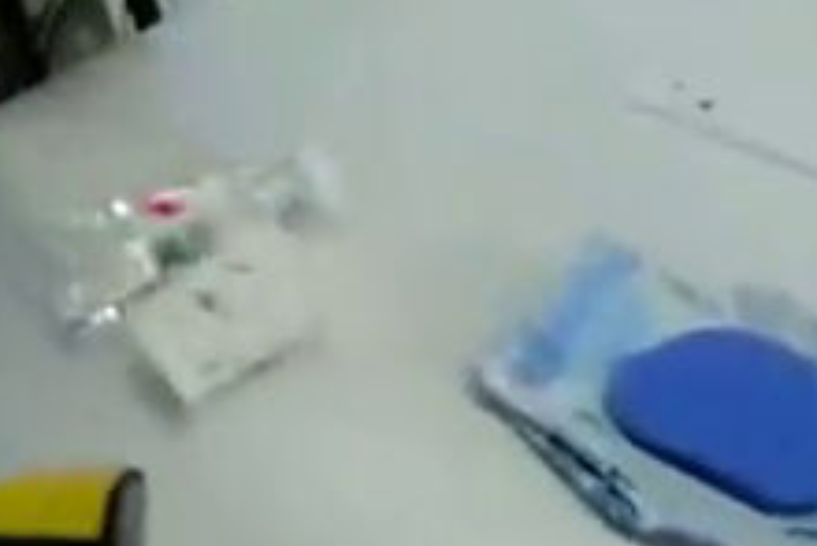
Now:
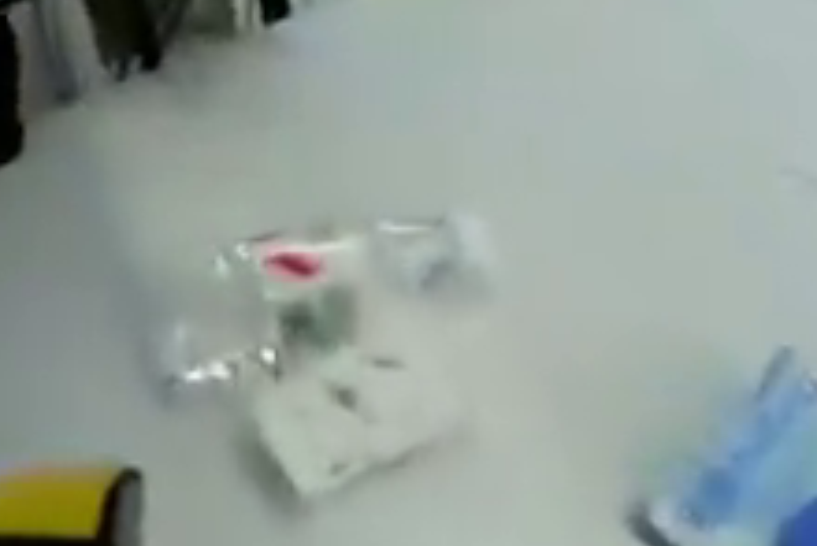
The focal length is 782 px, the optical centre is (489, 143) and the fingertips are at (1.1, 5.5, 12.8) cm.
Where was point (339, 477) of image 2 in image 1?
[213, 378]
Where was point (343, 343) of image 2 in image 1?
[205, 257]
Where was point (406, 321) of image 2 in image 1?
[261, 240]
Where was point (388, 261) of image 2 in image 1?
[245, 197]
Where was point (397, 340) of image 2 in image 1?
[251, 251]
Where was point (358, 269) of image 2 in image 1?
[218, 204]
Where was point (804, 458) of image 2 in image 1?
[625, 318]
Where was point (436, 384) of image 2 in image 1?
[284, 281]
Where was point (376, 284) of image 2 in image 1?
[235, 213]
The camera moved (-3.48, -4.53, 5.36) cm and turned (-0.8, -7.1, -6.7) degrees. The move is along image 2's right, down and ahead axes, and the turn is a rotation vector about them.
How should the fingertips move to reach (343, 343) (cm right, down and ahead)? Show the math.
Same point in image 1: (205, 257)
Lens distortion: noticeable, but triangulation still works here
Without the rotation = (205, 257) rotated by (0.8, 7.1, 6.7) degrees = (301, 215)
Shift in y = 215 − 343 = -128 px
Pixels from centre = 215 − 143 = 72 px
Depth = (focal length × move down − pixels from centre × move ahead) / shift = (782 × (-4.53) − 72 × 5.36) / (-128) = (-3542.46 − 385.92) / (-128) = -3928.38 / (-128) = 30.7 cm
Right of the camera ≈ -6.0 cm
Down from the camera ≈ 8.1 cm
Offset = (right, down, depth) − fingertips = (-6.0, 8.1, 30.7) − (1.1, 5.5, 12.8) = (-7.1, 2.6, 17.9) cm
Would closing now pinch that exact spot? no
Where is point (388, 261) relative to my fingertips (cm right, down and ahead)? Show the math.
Same point in image 1: (245, 197)
Lens distortion: small
Without the rotation = (245, 197) rotated by (0.8, 7.1, 6.7) degrees = (344, 162)
Shift in y = 162 − 261 = -99 px
Pixels from centre = 162 − 143 = 19 px
Depth = (focal length × move down − pixels from centre × move ahead) / shift = (782 × (-4.53) − 19 × 5.36) / (-99) = (-3542.46 − 101.84) / (-99) = -3644.3 / (-99) = 36.8 cm
Right of the camera ≈ -4.9 cm
Down from the camera ≈ 5.6 cm
Offset = (right, down, depth) − fingertips = (-4.9, 5.6, 36.8) − (1.1, 5.5, 12.8) = (-6.0, 0.1, 24.0) cm
Would closing now pinch that exact spot? no
